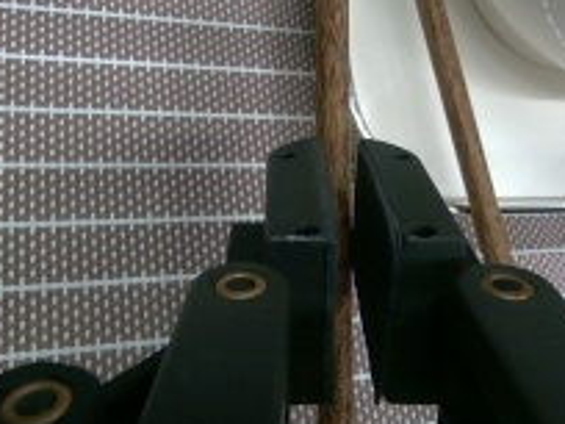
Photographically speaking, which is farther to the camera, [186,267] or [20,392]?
[186,267]

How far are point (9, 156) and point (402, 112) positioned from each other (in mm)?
98

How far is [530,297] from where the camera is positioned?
0.236 ft

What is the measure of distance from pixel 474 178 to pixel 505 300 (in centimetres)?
5.9

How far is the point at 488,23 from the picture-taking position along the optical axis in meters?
0.180

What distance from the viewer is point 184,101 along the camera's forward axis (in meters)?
0.141

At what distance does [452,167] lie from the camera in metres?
0.162

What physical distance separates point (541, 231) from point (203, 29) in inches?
4.25

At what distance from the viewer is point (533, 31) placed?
0.151 m

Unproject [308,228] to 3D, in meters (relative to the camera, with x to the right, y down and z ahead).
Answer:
(0.004, 0.002, 0.081)

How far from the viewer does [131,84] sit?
137 millimetres

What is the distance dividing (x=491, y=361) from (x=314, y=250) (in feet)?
0.083

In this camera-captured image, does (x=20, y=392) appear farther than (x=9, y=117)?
No

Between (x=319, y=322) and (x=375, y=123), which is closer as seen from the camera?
(x=319, y=322)

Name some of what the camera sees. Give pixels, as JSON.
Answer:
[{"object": "wooden chopstick", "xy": [333, 48]}]

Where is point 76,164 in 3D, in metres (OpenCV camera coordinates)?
(-0.044, -0.010, 0.128)

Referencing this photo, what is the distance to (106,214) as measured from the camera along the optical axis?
128mm

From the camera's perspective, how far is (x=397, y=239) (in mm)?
80
